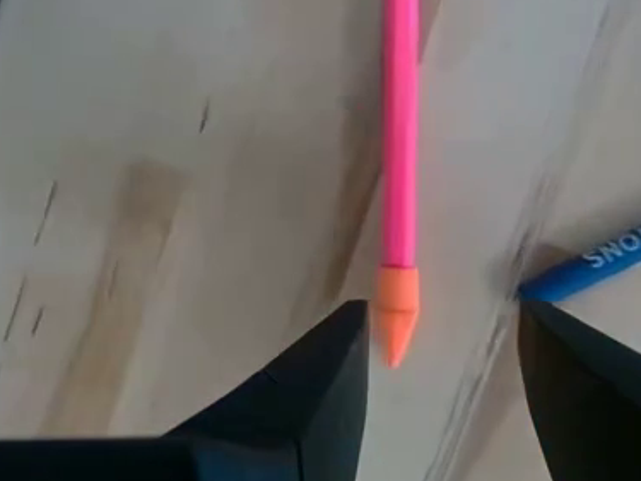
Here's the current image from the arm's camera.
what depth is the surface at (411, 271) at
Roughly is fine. about 14 centimetres
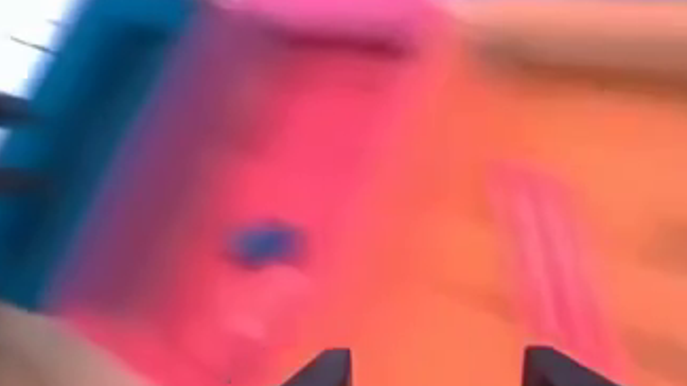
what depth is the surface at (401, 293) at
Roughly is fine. about 38 centimetres
